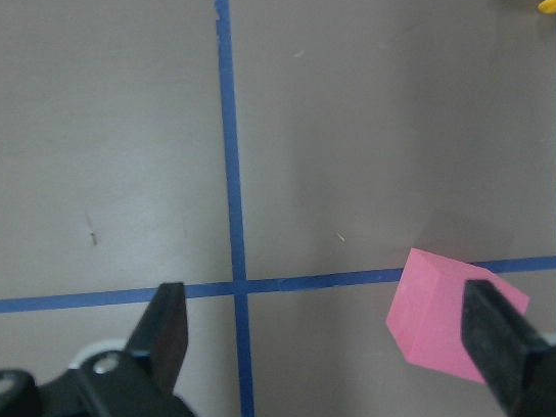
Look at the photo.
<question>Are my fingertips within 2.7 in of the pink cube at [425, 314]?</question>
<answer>nope</answer>
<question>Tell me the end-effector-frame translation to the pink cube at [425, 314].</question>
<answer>right 2.7 in, then down 2.7 in, then forward 4.6 in</answer>
